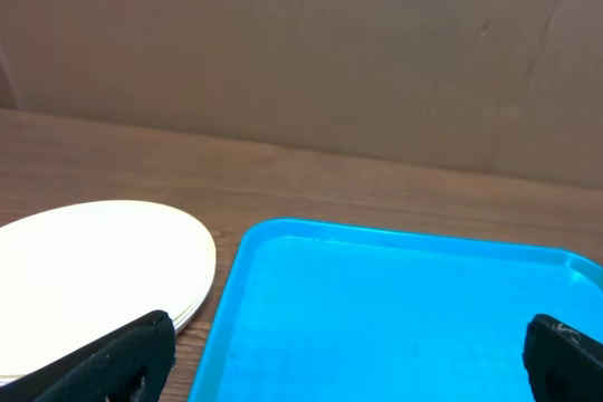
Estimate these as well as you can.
What distance along the pointing axis separates the jaws from the tray at pixel <372, 314>?
A. 33.9 centimeters B. 17.2 centimeters
B
Please report the distance between the lens and the white plate at pixel <101, 261>.
A. 7.4 centimeters B. 63.8 centimeters C. 31.2 centimeters D. 15.2 centimeters
C
how far sideways is the white plate at pixel <101, 261> from the tool tip
A. right: 21.6 centimeters B. left: 21.6 centimeters
B
What lateral correction lines the TCP up with the tray at pixel <372, 314> (centimetres)?
right: 2.0 centimeters
